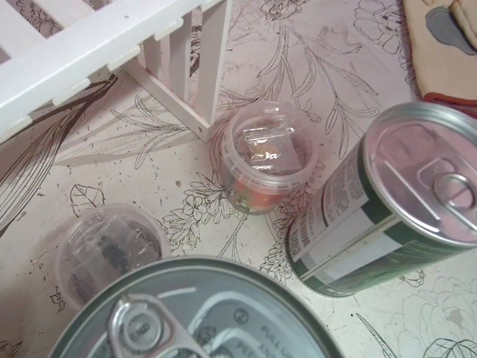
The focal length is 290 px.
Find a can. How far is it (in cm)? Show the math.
Pixel: (419, 198)
Edges: (371, 124), (422, 266)
Apparent span = sqrt((422 - 371)**2 + (266 - 124)**2) = 151 px
True span ~ 7.1 cm
Distance = focal length * true span / apparent span = 290 * 7.1 / 151 = 13.6 cm
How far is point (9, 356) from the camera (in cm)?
20.7
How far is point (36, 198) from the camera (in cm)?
25.7
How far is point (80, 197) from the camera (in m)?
0.259
